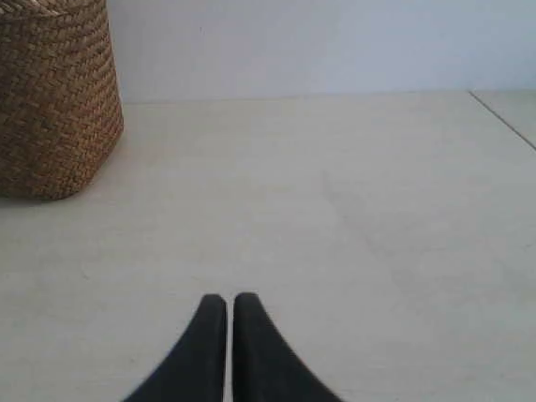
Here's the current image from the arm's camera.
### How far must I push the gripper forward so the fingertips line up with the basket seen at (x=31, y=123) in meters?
0.311 m

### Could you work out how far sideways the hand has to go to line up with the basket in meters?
0.176 m to the left

